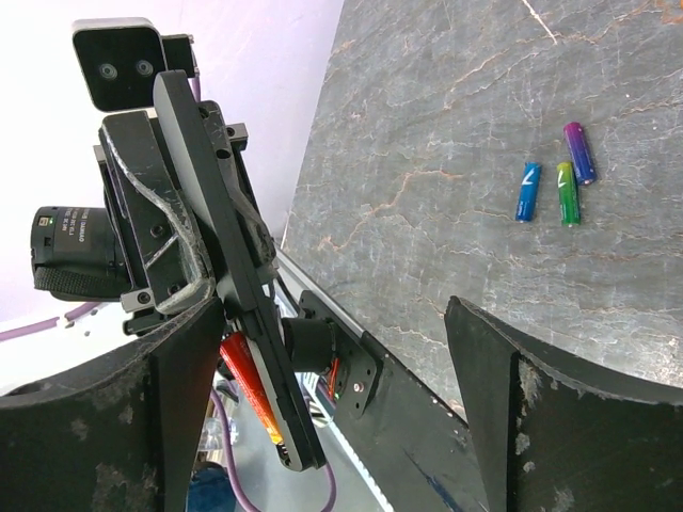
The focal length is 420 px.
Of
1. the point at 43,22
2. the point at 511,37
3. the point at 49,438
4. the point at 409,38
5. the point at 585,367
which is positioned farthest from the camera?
the point at 43,22

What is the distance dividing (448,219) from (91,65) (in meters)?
0.283

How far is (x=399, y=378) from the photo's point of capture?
0.398m

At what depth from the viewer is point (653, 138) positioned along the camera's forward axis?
0.785ft

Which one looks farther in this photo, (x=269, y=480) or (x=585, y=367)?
(x=269, y=480)

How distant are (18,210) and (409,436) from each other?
0.598 meters

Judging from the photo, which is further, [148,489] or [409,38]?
[409,38]

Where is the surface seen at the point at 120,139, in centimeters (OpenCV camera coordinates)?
(-10.4, -5.6, 19.6)

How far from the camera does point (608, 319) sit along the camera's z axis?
0.811ft

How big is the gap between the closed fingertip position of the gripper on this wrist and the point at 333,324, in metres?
0.348

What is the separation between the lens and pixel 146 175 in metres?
0.183

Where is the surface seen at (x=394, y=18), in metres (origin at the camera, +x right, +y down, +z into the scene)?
(0.065, -0.283, 0.492)

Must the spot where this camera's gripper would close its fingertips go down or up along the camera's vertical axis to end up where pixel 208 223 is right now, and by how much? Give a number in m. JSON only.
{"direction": "up", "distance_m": 0.030}

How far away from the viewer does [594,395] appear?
6.6 cm

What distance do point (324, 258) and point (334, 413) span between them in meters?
0.195

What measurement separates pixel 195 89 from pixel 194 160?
0.136m

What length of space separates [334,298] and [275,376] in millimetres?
390

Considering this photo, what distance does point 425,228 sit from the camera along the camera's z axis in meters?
0.397

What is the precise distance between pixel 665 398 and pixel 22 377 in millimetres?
424

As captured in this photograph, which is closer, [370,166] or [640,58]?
[640,58]

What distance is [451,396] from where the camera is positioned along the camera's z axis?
1.125ft

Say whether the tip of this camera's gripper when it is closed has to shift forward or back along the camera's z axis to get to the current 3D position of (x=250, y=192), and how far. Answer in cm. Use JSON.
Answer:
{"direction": "forward", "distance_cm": 7.4}

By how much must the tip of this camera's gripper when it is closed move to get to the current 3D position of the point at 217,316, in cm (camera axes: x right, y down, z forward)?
(-4.0, 0.2, -0.5)

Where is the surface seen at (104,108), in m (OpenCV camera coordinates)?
(-0.126, -0.080, 0.222)

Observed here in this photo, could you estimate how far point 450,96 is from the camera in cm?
39.0

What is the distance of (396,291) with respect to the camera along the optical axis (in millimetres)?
423

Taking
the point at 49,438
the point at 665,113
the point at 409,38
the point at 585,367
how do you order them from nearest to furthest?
1. the point at 49,438
2. the point at 585,367
3. the point at 665,113
4. the point at 409,38
